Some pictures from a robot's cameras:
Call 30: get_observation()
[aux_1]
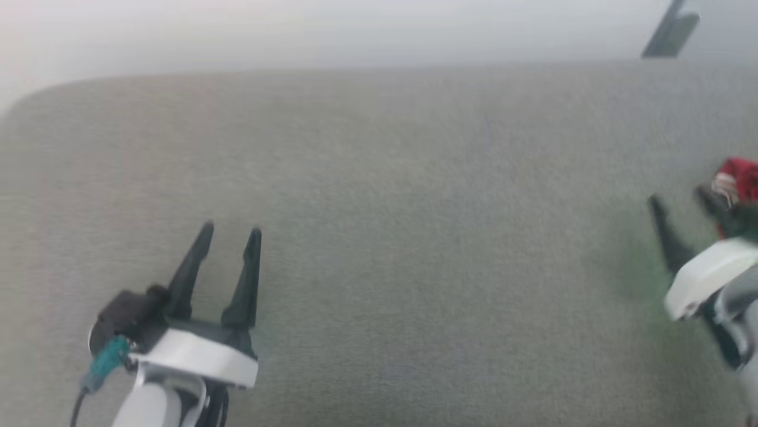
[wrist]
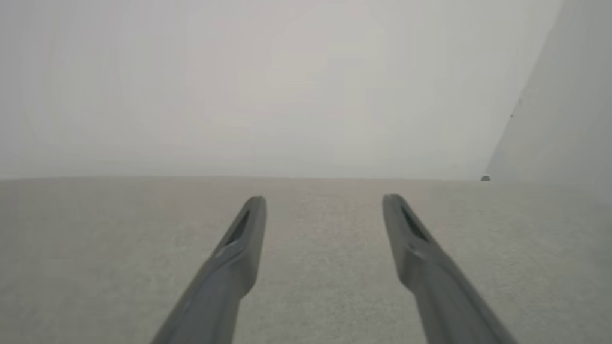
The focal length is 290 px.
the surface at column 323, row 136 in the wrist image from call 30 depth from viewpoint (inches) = 23.6
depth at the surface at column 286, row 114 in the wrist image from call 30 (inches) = 22.1
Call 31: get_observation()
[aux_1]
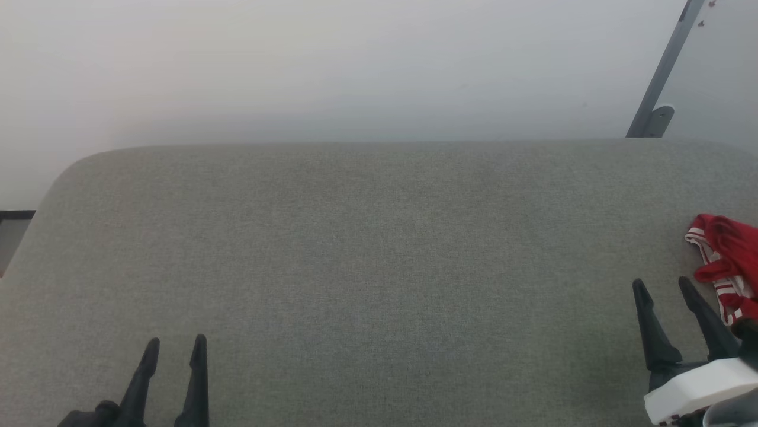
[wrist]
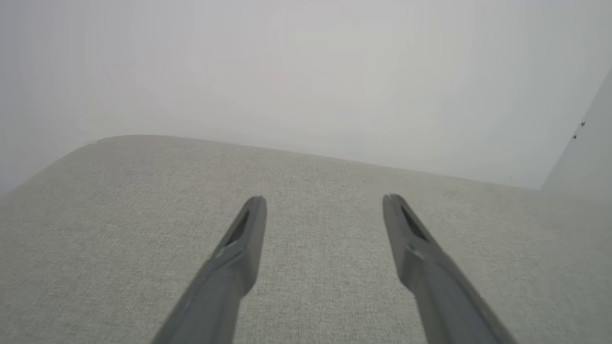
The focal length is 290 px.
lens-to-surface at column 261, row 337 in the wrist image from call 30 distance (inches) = 8.4
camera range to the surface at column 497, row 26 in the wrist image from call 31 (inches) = 21.9
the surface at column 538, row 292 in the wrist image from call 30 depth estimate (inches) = 10.6
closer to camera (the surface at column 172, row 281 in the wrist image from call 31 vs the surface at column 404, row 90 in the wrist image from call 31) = surface at column 172, row 281 in the wrist image from call 31
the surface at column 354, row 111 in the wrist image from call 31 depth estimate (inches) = 26.0
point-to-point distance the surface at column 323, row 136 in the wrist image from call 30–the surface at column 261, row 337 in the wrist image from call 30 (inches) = 17.1
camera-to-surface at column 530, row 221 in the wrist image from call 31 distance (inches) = 15.7
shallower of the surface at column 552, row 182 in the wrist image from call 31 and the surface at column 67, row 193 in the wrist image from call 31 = surface at column 67, row 193 in the wrist image from call 31
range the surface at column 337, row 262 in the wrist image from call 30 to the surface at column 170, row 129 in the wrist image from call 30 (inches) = 16.1
